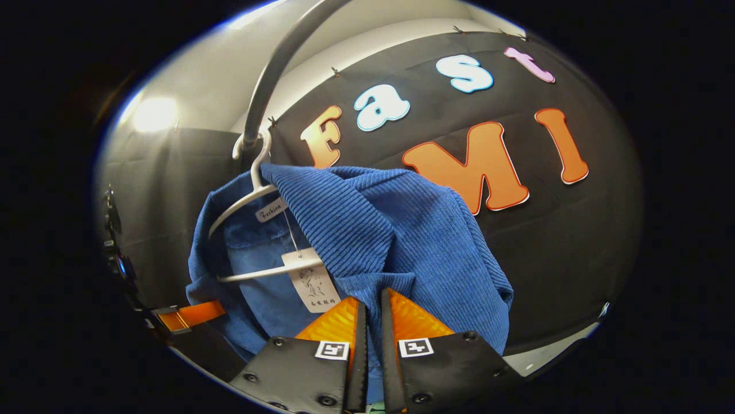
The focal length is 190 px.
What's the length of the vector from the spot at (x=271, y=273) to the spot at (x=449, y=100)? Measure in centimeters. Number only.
73.8

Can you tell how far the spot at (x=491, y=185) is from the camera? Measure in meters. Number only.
0.491

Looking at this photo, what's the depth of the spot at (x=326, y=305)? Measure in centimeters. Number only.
19.1

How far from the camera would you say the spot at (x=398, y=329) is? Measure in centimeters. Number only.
8.6

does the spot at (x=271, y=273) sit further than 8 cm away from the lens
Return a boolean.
True

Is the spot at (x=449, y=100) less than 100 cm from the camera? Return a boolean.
True

